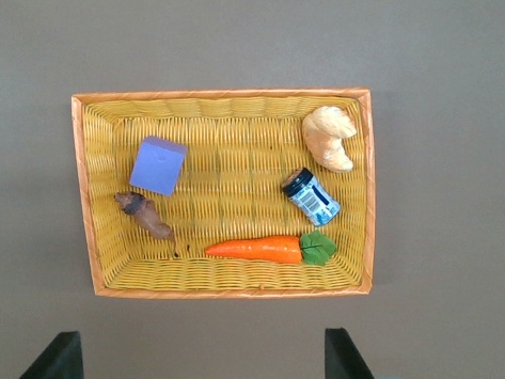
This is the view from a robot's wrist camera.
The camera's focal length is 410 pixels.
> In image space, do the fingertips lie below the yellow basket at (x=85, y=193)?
yes
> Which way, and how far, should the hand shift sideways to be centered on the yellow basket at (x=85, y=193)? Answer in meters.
0.18 m left
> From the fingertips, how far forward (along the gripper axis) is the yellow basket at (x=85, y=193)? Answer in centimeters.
about 40 cm
